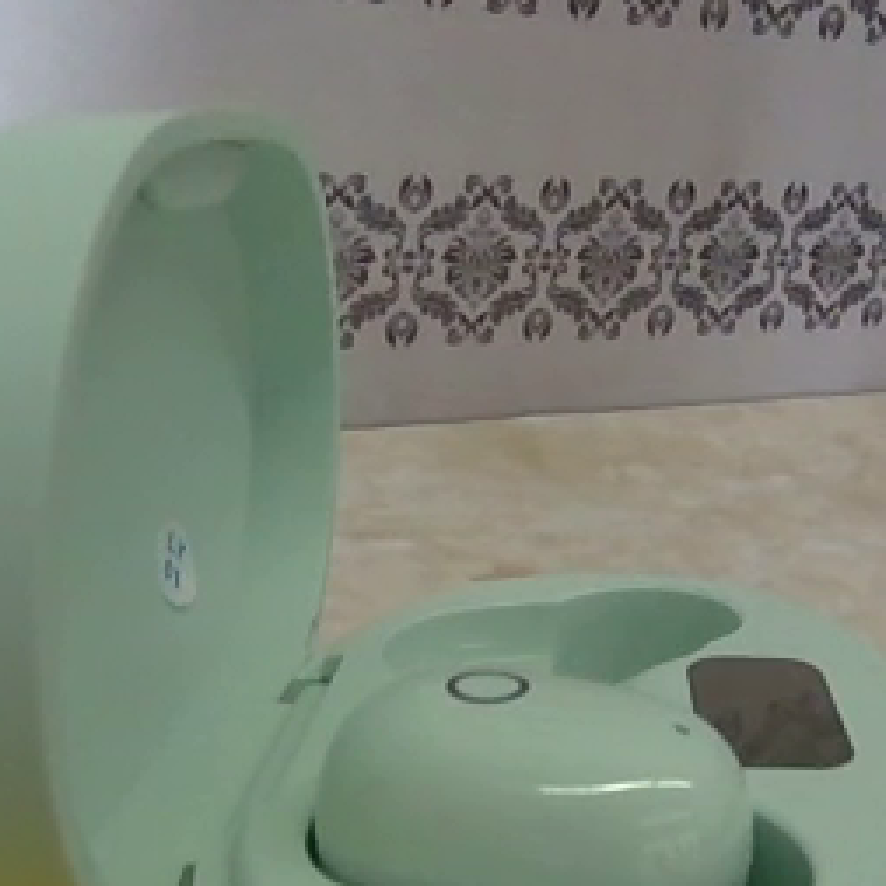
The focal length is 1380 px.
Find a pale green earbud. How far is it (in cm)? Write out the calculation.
Position in the image: (579, 803)
Edge pixels: (330, 752), (749, 849)
Size in pixels = sqrt((749 - 330)^2 + (849 - 752)^2) = 430 px
True size ≈ 2.0 cm
Depth = focal length * true size / size in pixels = 1380 * 2.0 / 430 = 6.4 cm
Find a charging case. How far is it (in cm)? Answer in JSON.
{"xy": [19, 670], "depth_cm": 5.0}
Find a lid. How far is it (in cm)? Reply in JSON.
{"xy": [103, 758], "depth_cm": 6.7}
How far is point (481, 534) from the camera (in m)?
0.49
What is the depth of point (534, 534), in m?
0.50
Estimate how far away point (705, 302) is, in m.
0.61
